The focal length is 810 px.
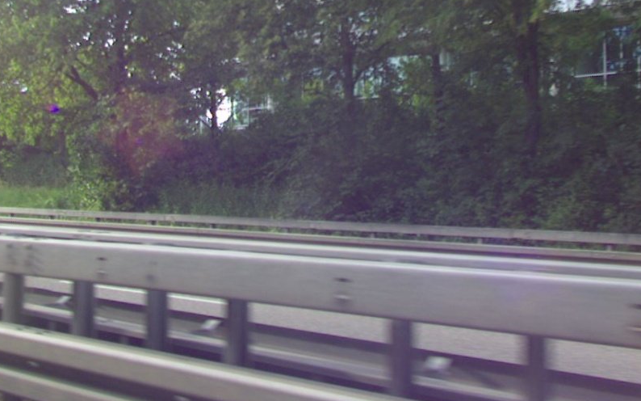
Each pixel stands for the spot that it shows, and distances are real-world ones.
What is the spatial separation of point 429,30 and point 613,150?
160 inches

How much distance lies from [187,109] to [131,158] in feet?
19.0

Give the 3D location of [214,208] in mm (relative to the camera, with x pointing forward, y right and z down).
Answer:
(23267, -3118, 210)

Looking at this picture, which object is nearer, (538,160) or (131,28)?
(538,160)

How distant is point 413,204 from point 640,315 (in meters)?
8.13

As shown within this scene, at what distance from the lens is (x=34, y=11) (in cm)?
2075

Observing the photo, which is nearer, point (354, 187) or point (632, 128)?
point (632, 128)

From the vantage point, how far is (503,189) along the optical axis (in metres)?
17.6

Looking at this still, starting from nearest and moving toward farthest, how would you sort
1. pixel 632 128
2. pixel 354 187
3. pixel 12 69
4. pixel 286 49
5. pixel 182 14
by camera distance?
pixel 632 128
pixel 286 49
pixel 354 187
pixel 182 14
pixel 12 69

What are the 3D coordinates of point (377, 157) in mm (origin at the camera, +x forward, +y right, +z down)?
(19053, 1282, -988)

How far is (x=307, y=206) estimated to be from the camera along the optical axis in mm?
19816

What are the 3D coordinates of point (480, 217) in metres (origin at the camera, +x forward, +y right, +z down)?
(17.60, 3.32, 0.34)

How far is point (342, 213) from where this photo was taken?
19.9m

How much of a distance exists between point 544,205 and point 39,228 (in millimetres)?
13585

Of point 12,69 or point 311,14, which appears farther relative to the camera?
point 12,69

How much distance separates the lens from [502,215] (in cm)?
1740

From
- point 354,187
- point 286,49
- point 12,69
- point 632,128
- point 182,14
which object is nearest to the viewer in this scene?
point 632,128

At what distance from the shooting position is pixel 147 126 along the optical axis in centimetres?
2227

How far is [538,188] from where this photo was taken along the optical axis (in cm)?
1677

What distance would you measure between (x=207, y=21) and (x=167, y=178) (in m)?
7.46

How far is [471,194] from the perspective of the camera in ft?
58.7

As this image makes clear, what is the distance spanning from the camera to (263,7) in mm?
17523

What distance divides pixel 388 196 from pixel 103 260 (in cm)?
674
